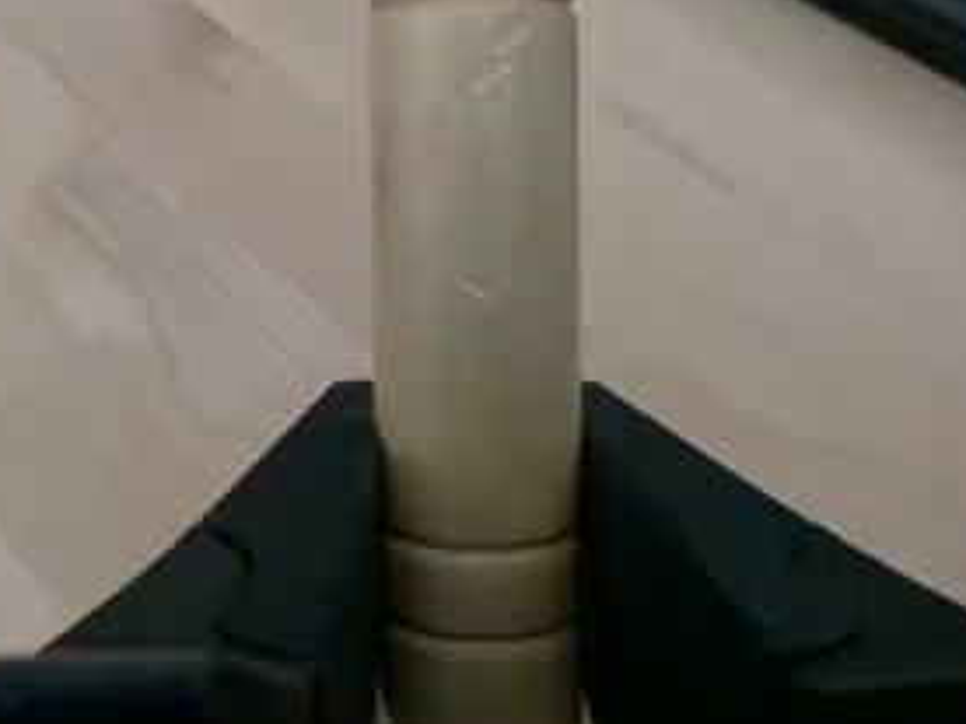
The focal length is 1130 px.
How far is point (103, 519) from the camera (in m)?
0.269
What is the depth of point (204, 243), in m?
0.307
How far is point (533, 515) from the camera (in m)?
0.088
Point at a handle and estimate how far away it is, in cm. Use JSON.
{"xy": [474, 421], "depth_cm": 8.8}
